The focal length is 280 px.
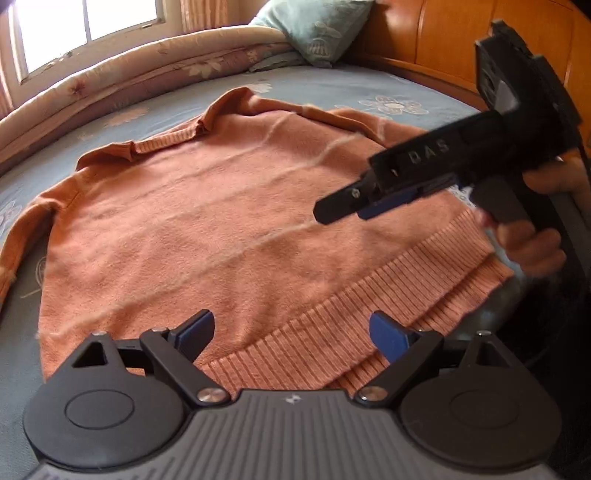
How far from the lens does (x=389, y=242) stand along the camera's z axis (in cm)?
24.4

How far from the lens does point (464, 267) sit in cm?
21.9

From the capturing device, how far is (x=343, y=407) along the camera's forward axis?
0.054 meters

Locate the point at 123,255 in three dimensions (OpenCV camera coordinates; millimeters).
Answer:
(-170, 6, 240)

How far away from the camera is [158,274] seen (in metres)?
0.224

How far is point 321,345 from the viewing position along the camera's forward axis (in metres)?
0.181

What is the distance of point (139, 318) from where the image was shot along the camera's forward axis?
0.192 metres

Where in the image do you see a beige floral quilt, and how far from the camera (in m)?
(147, 70), 0.718 m

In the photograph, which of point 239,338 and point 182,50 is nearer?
point 239,338

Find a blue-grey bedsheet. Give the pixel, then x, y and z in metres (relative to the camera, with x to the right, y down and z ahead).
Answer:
(332, 85), at (0.110, -0.456, 0.669)

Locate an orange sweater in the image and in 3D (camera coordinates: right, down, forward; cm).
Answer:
(229,229), at (-6.0, -1.9, 25.8)

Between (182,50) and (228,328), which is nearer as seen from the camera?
(228,328)

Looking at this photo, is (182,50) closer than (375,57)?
Yes

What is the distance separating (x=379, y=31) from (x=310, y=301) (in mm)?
1078

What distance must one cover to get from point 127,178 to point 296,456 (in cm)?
42.7

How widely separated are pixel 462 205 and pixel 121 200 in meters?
0.431

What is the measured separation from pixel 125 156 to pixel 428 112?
24.92 inches

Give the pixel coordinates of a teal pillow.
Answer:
(318,26)

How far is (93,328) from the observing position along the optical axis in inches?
7.10

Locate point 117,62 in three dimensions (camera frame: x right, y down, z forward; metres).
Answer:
(-0.601, -0.641, 0.635)

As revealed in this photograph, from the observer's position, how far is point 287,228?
255 millimetres
